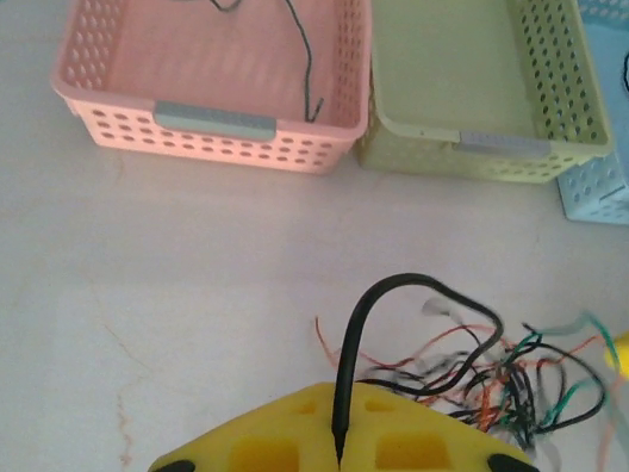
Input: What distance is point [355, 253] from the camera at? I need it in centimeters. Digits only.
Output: 38.8
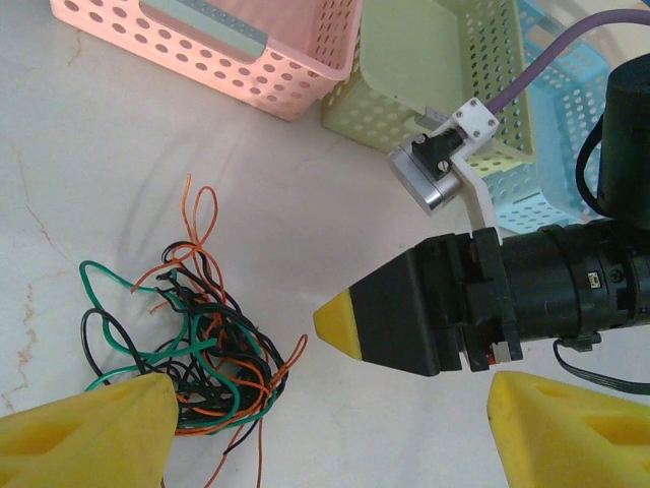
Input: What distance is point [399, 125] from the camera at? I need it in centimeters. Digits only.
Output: 35.0
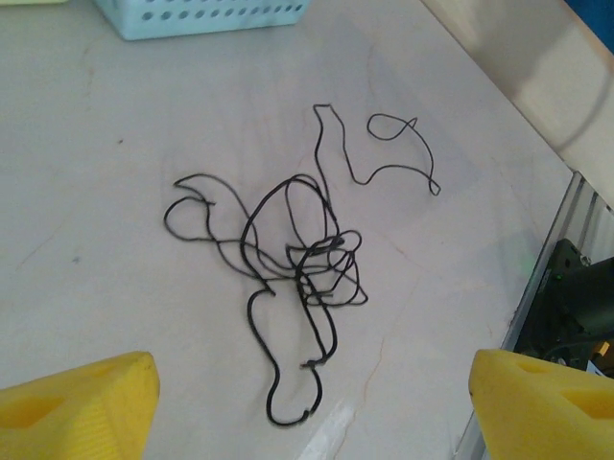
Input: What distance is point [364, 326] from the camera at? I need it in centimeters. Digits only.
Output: 25.9
